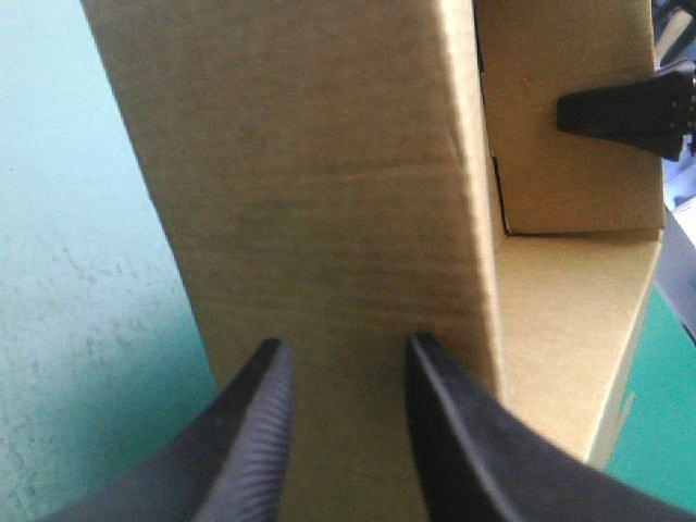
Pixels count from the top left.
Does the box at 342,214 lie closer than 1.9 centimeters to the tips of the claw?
No.

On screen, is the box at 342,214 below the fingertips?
No.

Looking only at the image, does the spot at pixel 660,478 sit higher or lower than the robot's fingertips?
Lower.

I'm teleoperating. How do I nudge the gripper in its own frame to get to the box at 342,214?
0.2 centimeters to the left / 3.4 centimeters up / 1.2 centimeters forward.

